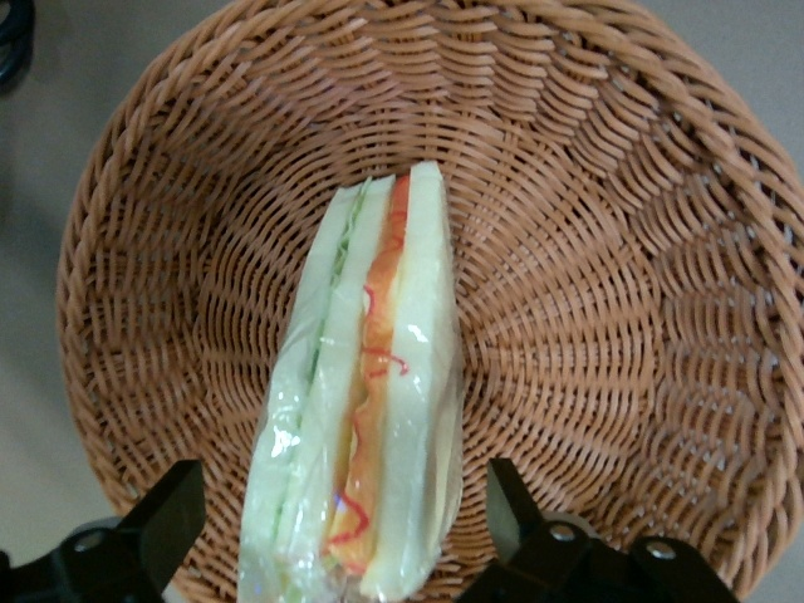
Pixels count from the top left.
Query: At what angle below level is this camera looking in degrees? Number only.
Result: 74
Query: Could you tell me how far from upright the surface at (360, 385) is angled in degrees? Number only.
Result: 47
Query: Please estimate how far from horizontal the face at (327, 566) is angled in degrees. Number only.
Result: 23
